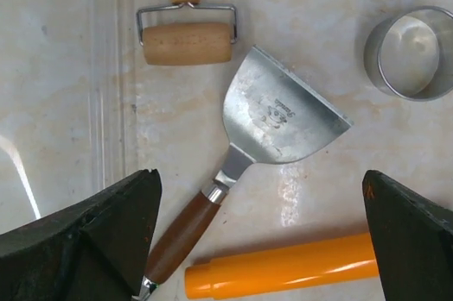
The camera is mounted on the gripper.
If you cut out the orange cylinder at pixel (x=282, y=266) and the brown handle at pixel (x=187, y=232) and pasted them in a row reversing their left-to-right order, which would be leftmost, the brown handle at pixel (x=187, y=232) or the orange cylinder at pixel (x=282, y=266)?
the orange cylinder
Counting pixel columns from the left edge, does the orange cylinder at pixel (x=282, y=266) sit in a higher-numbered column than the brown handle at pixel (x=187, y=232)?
yes
